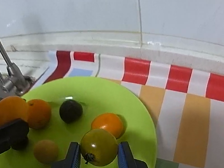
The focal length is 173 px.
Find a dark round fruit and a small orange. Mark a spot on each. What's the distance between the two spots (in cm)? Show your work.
Dark round fruit: at (70, 111), depth ≈ 21.2 cm
Small orange: at (39, 114), depth ≈ 21.1 cm
Offset in the image plane ≈ 4.1 cm
Depth offset = 21.2 − 21.1 = 0.1 cm
Distance = √(offset in the image plane² + depth offset²) = √(4.1² + 0.1²) = 4.1 cm
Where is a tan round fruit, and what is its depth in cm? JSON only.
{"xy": [46, 151], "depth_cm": 17.7}
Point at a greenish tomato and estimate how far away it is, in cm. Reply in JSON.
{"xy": [98, 151], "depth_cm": 11.2}
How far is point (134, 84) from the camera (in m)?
0.26
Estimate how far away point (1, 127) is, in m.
0.12
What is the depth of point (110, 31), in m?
0.27
